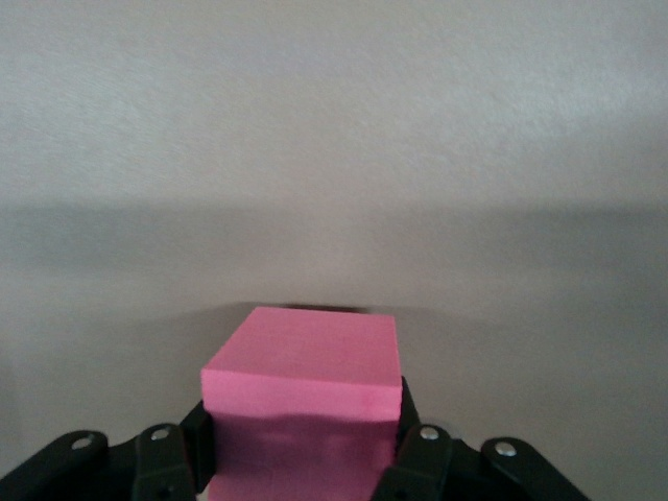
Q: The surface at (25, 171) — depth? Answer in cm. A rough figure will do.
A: 18 cm.
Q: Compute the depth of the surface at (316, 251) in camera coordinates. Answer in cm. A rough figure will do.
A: 19 cm.
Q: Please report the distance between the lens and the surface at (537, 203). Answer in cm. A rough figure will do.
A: 19 cm.
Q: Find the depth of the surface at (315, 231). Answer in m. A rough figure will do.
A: 0.19 m.
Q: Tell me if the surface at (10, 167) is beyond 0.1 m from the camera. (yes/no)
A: Yes.
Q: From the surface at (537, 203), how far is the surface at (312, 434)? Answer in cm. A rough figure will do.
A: 14 cm.
